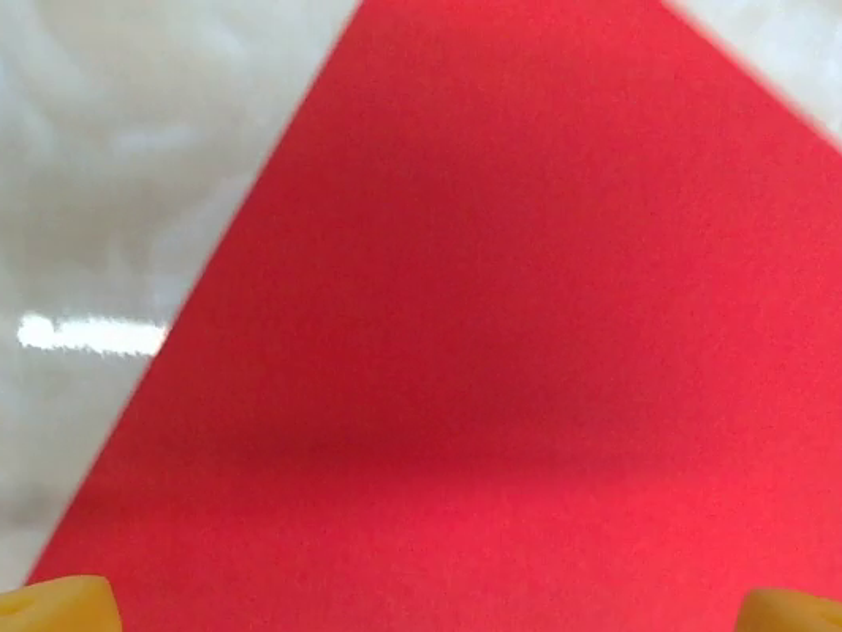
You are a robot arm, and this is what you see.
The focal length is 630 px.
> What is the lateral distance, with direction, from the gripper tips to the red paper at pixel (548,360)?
0.024 m right
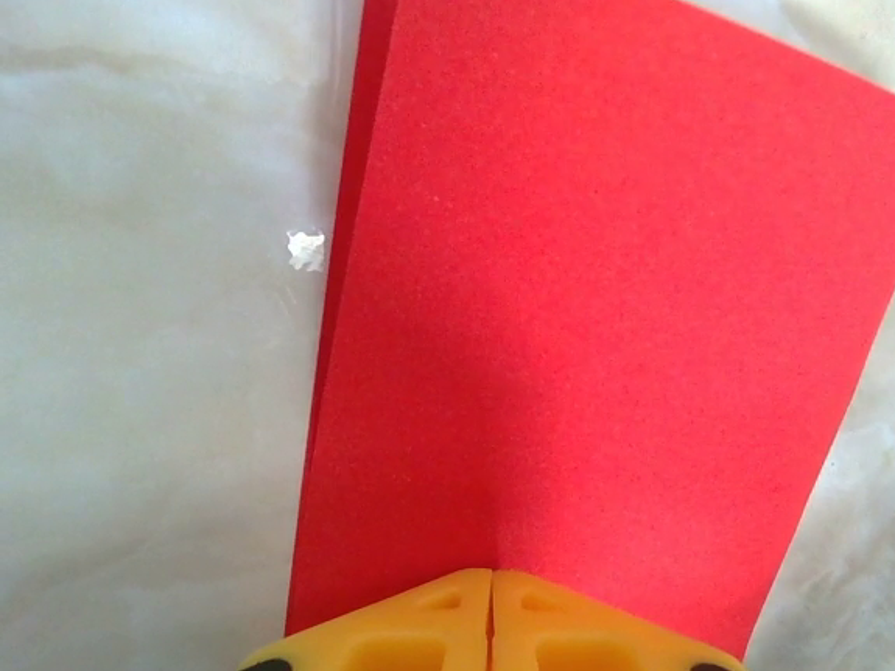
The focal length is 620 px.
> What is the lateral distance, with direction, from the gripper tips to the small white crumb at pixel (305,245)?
0.021 m left
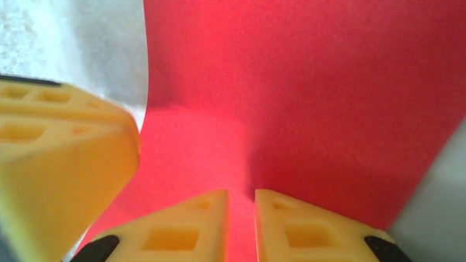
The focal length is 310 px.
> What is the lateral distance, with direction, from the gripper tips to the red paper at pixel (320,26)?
0.017 m right
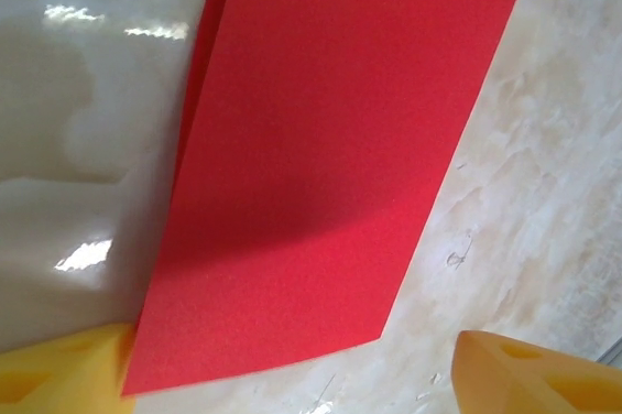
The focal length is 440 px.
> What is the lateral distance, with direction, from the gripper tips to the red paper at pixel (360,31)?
0.014 m right
